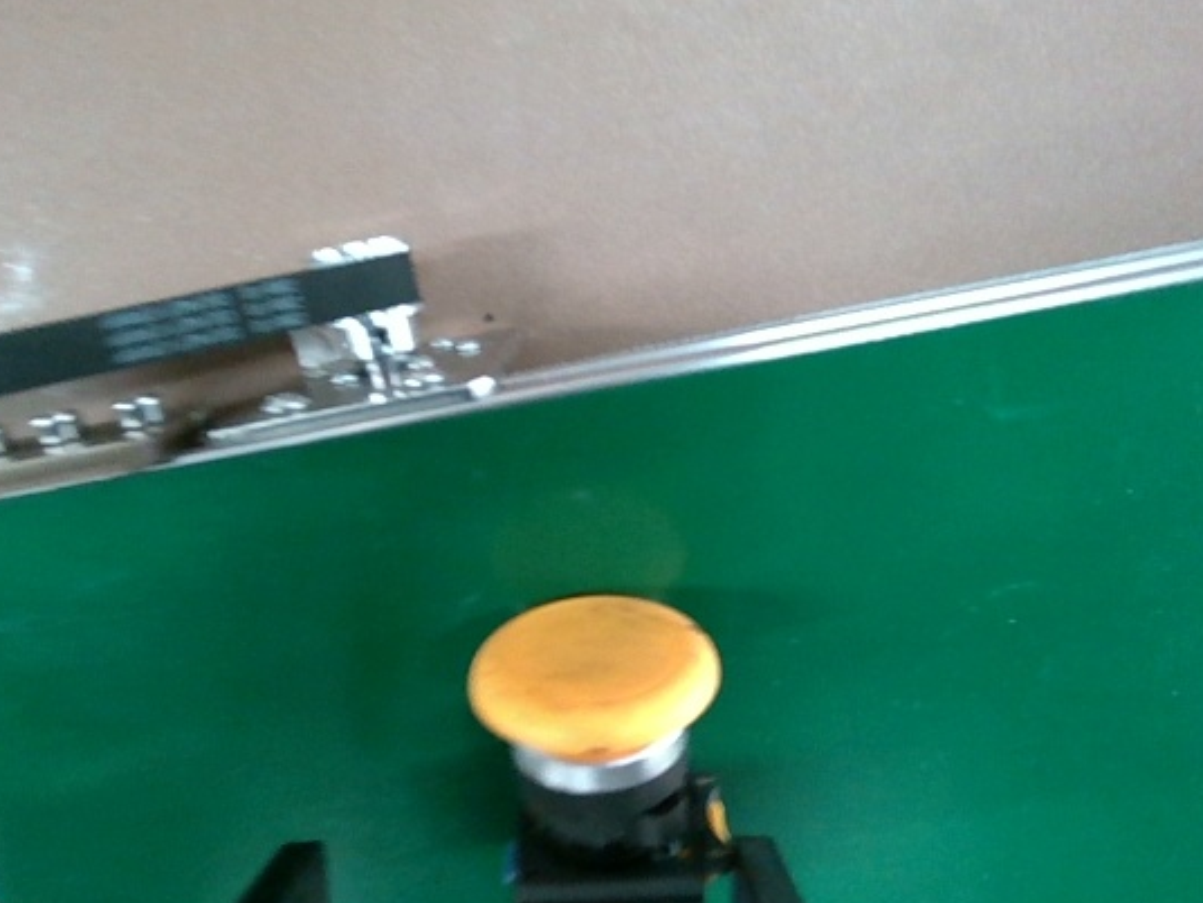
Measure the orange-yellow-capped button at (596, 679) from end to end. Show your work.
Actual size ≈ 4.1 cm
Endpoints: (470, 679), (719, 679)
Size in the image = 719 - 470 = 249 px
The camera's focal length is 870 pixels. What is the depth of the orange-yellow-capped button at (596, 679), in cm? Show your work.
Distance = focal length × actual size / size in the image = 870 × 4.1 / 249 = 14.3 cm
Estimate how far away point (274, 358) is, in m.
0.203
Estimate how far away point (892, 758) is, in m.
0.166
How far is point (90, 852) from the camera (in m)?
0.176
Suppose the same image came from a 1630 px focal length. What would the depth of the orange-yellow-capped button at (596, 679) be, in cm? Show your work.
Distance = focal length × actual size / size in the image = 1630 × 4.1 / 249 = 26.8 cm
